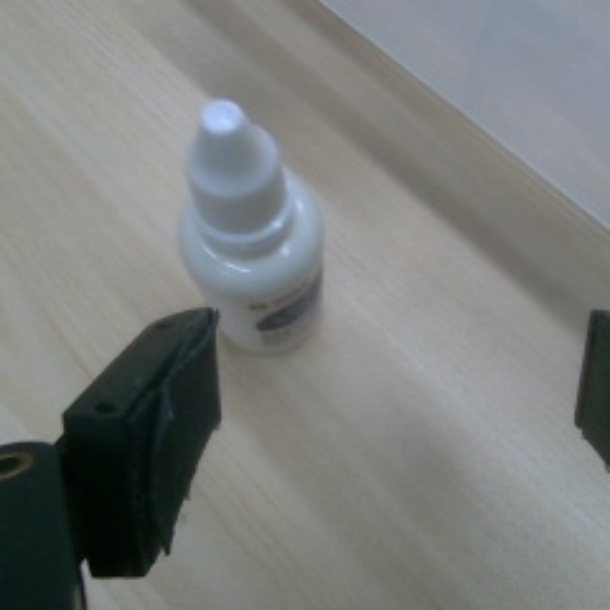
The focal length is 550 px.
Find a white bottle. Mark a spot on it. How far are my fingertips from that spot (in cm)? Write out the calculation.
Where the fingertips would meet: pixel (391, 337), depth ~ 11.2 cm
White bottle: pixel (252, 217), depth ~ 9.7 cm
Forward = object depth - fingertip depth = 9.7 - 11.2 = -1.5 cm
Right of the fingertips ~ -2.5 cm
Down from the fingertips ~ -2.2 cm
Distance = sqrt(forward**2 + right**2 + down**2) = sqrt((-1.5)**2 + (-2.5)**2 + (-2.2)**2) = 3.7 cm
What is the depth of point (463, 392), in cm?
15.4
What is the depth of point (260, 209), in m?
0.096
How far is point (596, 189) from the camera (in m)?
0.179
